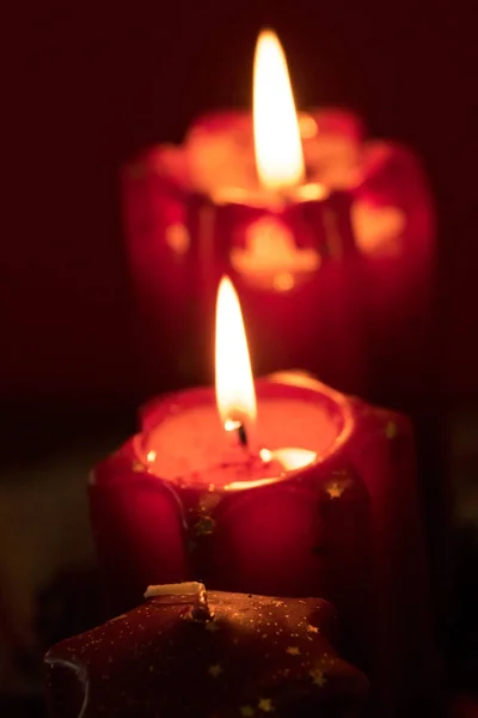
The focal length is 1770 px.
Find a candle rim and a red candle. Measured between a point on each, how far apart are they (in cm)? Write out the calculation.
Candle rim: pixel (262, 393), depth ~ 38.2 cm
Red candle: pixel (273, 506), depth ~ 34.1 cm
Difference across the image ~ 2.1 cm
Depth difference = 38.2 - 34.1 = 4.1 cm
Straight-line distance = sqrt(difference across the image**2 + depth difference**2) = sqrt(2.1**2 + 4.1**2) = 4.6 cm
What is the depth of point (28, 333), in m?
0.572
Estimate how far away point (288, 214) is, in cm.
41.6
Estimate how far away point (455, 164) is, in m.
0.542
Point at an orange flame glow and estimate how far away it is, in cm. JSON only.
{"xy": [275, 117], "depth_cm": 44.7}
